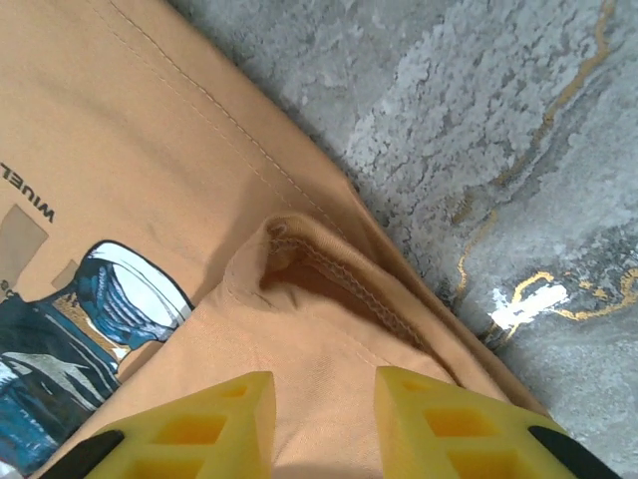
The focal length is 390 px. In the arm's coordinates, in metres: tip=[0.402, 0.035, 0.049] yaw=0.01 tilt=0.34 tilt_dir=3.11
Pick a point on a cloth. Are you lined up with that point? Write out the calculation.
Cloth: pixel (147, 159)
Where the gripper would land: (353, 321)
Gap right in the picture: about -0.069 m
Gap up in the picture: about 0.045 m
Picture right, in the arm's axes = (cos(yaw), sin(yaw)) = (cos(0.01), sin(0.01)) = (1.000, 0.010)
Picture up, in the arm's axes = (-sin(yaw), cos(yaw)) = (-0.010, 1.000)
Move = gap right * picture right + gap up * picture up = -0.069 * (1.000, 0.010) + 0.045 * (-0.010, 1.000) = (-0.069, 0.044) m
Target = tip + move = (0.402, 0.035) + (-0.069, 0.044) = (0.333, 0.079) m
Length of the move = sqrt((-0.069)^2 + 0.044^2) = 0.082 m
Lined up (within 0.02 m)? 0.082 >= 0.02, so no
